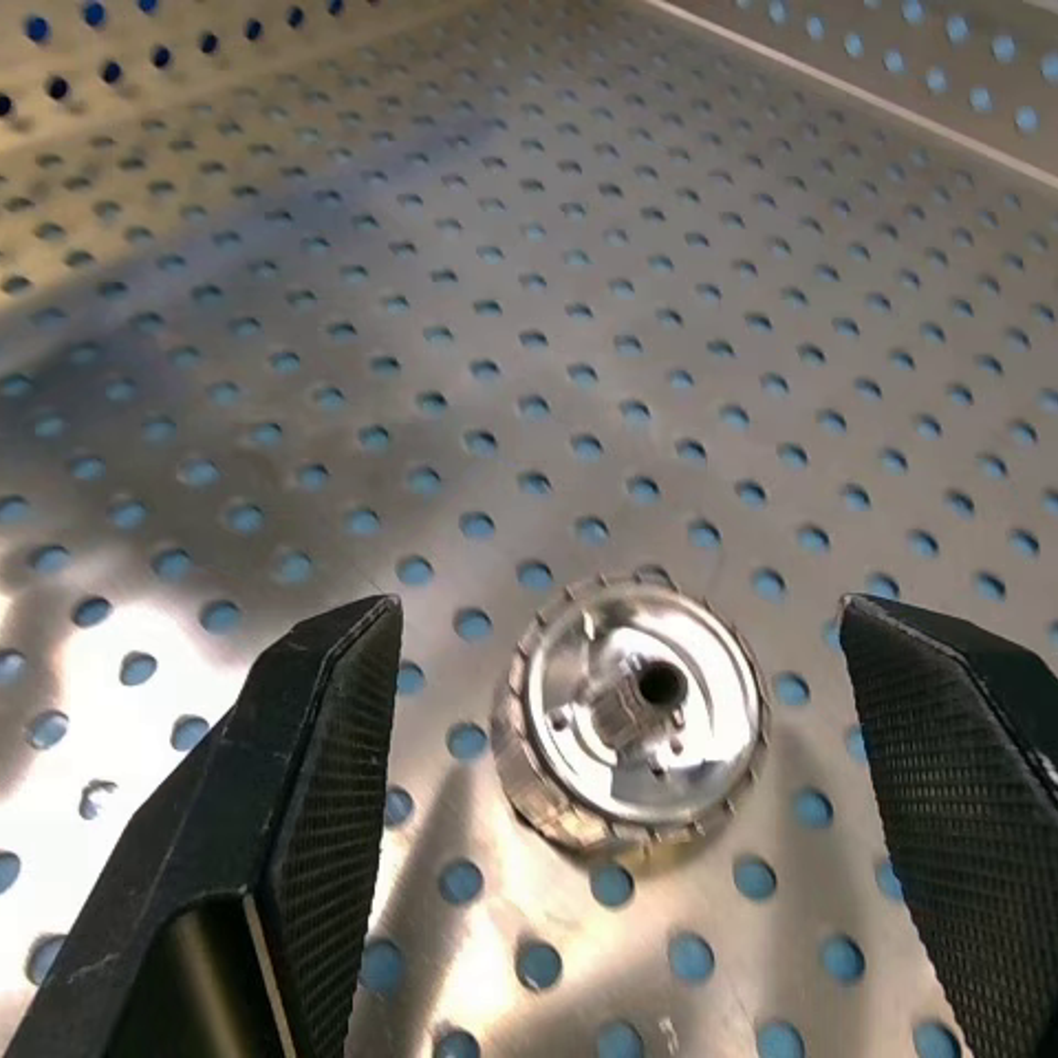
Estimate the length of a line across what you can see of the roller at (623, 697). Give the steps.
Real size ~ 3.5 cm
Edges: (603, 581), (650, 848)
Size in pixels = sqrt((650 - 603)**2 + (848 - 581)**2) = 271 px
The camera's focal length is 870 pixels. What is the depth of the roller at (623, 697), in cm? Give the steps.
Distance from the camera = focal length * real size / size in pixels = 870 * 3.5 / 271 = 11.2 cm
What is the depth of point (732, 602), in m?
0.153
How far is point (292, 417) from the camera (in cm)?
17.5
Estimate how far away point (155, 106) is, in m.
0.241
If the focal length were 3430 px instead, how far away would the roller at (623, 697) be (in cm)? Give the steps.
Distance from the camera = focal length * real size / size in pixels = 3430 * 3.5 / 271 = 44.3 cm
